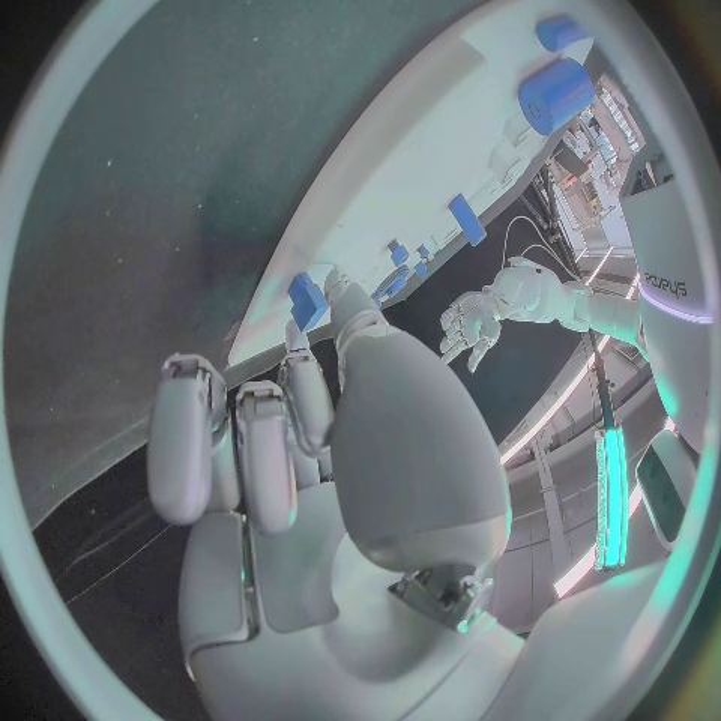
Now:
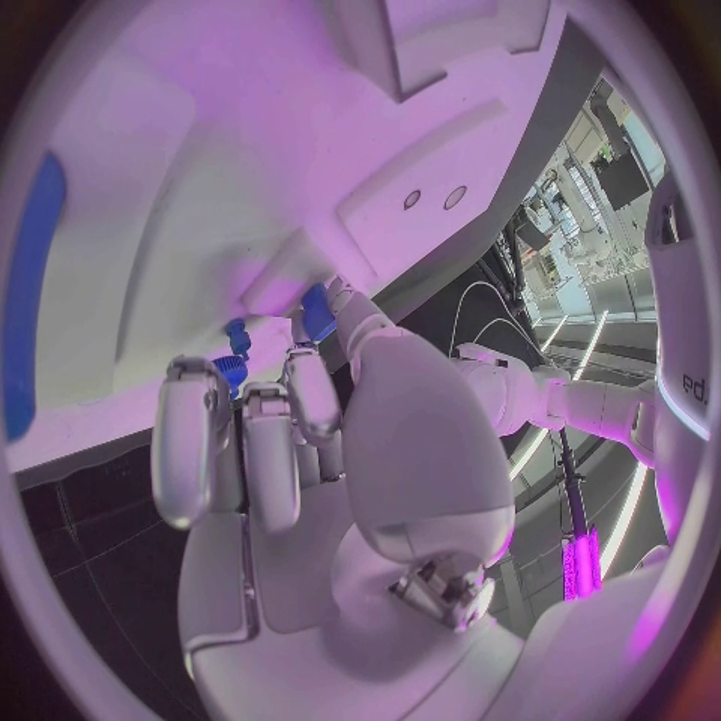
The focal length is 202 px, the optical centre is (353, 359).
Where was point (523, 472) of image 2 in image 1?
[566, 405]
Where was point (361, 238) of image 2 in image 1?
[472, 207]
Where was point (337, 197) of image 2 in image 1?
[471, 195]
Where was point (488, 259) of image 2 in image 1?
[528, 194]
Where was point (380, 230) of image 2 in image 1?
[478, 203]
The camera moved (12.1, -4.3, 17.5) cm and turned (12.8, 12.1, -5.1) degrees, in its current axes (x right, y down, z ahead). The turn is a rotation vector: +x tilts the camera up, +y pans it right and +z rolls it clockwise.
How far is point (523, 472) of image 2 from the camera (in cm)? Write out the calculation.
Same point in image 1: (566, 405)
Lens distortion: too large to triangulate
Depth ≈ 231.5 cm
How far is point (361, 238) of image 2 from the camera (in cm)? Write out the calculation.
Same point in image 1: (472, 207)
Lens distortion: too large to triangulate
Depth ≈ 11.3 cm
